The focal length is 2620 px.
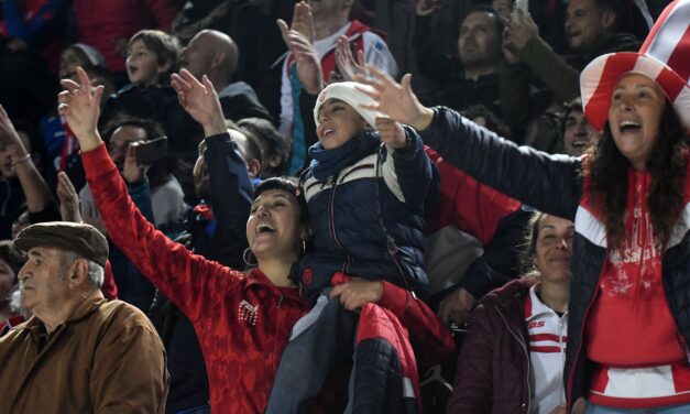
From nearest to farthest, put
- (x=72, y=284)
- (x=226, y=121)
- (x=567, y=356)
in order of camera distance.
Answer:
(x=567, y=356)
(x=72, y=284)
(x=226, y=121)

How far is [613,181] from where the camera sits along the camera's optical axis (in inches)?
301

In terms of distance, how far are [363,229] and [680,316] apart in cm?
251

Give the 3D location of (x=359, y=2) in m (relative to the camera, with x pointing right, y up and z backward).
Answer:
(0.08, 1.19, -15.33)

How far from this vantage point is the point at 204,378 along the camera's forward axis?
1089cm

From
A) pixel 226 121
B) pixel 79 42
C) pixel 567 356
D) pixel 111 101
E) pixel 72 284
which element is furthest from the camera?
pixel 79 42

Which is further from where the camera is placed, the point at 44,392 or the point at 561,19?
the point at 561,19

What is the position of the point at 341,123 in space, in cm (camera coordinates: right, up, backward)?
(-1, 32, -1019)

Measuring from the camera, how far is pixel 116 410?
869cm

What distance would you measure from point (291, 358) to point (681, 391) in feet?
7.59

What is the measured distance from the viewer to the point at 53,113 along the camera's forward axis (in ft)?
57.5

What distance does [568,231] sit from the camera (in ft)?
31.8

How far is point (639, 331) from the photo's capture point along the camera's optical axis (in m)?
7.46

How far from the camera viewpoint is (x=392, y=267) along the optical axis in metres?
9.61

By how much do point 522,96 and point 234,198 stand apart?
272cm

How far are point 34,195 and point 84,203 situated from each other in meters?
0.73

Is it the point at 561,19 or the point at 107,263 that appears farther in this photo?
the point at 561,19

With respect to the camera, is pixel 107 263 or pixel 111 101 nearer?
pixel 107 263

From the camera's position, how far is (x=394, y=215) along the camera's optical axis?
31.8 ft

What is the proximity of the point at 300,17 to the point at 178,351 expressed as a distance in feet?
9.34

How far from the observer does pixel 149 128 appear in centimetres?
1403

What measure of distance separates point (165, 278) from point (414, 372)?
146cm

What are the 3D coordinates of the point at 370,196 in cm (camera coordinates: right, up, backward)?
(9, 4, -970)
